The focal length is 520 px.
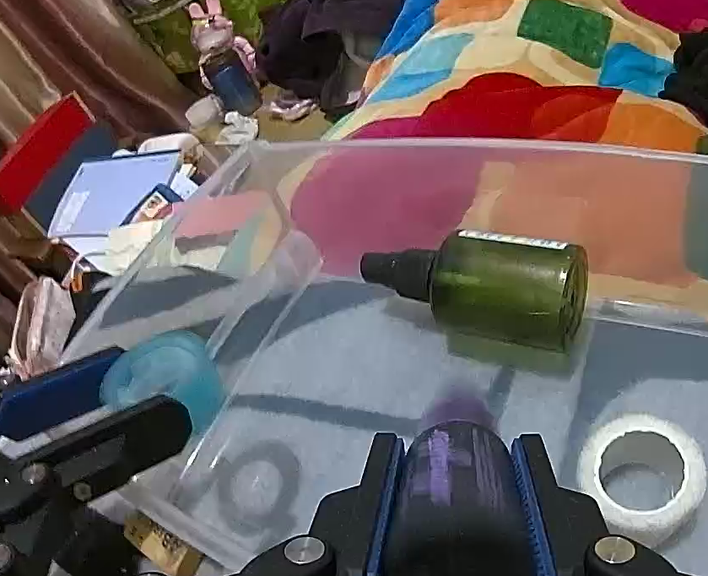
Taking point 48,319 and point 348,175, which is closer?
point 348,175

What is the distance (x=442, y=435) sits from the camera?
0.111 metres

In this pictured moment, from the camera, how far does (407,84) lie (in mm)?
531

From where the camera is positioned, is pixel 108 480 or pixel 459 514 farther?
pixel 108 480

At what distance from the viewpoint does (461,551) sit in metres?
0.081

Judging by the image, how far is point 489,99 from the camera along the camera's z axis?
1.363ft

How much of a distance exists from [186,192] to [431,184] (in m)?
0.680

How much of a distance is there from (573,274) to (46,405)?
0.184 metres

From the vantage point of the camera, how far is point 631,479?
0.426 feet

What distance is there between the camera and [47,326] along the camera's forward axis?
67.7cm

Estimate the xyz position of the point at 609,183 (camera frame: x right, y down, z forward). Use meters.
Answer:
(0.086, -0.037, 0.161)

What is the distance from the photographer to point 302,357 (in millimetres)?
241

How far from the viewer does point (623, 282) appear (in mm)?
185

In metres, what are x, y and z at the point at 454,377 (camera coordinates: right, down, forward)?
(0.039, 0.036, 0.202)

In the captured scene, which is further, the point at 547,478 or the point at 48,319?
the point at 48,319

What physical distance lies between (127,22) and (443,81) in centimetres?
164.6

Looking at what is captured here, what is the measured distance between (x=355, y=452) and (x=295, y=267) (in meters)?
0.114

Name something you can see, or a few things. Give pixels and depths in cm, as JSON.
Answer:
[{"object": "light blue round jar", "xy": [167, 383], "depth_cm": 14.4}, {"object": "green spray bottle", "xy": [513, 288], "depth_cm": 17.8}, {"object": "dark purple bottle", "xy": [454, 524], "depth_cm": 8.3}, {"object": "white tape roll", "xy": [642, 476], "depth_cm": 12.8}]
